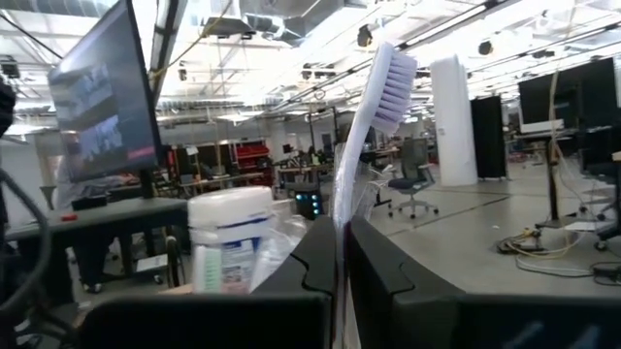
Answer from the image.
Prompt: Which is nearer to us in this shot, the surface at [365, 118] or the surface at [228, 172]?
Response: The surface at [365, 118].

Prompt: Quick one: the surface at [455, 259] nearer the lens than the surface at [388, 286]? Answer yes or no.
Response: No.

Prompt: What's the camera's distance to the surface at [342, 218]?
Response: Around 4.1 inches.

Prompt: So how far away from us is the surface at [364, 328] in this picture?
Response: Around 3.1 inches.

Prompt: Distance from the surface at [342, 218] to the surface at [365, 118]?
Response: Around 1.4 inches.

